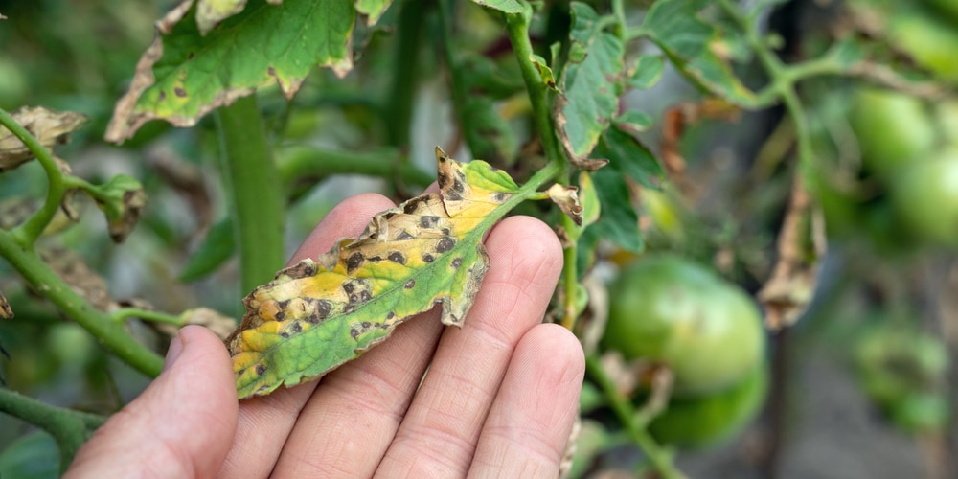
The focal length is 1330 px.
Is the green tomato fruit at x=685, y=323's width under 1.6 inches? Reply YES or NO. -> NO
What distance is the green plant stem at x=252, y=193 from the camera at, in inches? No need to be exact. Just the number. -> 19
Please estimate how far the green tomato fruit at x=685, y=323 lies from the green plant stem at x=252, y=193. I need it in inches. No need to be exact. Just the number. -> 10
